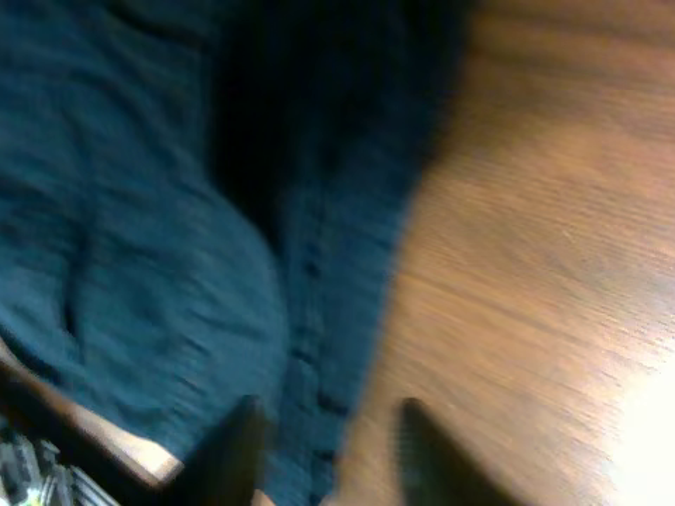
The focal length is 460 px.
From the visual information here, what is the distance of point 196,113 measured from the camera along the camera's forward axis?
169 millimetres

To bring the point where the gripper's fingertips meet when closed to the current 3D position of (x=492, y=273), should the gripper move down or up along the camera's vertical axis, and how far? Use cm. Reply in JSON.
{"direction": "up", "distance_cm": 2.8}

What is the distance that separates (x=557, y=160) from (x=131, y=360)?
231 millimetres

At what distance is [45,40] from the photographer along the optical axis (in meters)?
0.203

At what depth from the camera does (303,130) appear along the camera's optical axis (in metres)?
0.149

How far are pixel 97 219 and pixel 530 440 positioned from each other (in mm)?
215

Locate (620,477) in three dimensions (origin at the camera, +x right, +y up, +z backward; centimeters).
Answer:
(8.5, -6.7, -13.8)

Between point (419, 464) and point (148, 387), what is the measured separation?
21.5cm

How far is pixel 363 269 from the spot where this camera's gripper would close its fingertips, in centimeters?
7.1

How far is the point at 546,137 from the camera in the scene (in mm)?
119

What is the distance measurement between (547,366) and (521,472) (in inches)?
1.75

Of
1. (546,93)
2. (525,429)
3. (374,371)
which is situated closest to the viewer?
(546,93)

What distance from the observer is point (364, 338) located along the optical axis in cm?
17.0

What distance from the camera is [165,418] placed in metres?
0.253

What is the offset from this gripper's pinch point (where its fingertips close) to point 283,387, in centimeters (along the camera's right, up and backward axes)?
(-2.1, -2.3, -10.0)

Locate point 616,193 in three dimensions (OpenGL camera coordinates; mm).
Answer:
(70, 15, -114)

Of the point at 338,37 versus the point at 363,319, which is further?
the point at 363,319

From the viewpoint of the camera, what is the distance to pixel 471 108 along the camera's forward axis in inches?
4.96

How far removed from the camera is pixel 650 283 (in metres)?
0.117

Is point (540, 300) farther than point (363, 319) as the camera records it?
No

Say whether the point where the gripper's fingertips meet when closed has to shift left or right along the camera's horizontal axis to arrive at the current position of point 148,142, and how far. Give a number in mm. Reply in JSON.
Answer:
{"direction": "left", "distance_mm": 77}

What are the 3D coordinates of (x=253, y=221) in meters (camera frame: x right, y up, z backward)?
(-0.031, 0.012, -0.170)

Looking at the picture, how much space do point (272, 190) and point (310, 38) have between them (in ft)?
0.168

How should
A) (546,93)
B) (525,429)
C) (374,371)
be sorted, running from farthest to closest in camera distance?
(374,371), (525,429), (546,93)

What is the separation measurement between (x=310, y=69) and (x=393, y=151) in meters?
0.037

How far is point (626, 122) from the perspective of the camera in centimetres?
10.9

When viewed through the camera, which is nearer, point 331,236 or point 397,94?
point 397,94
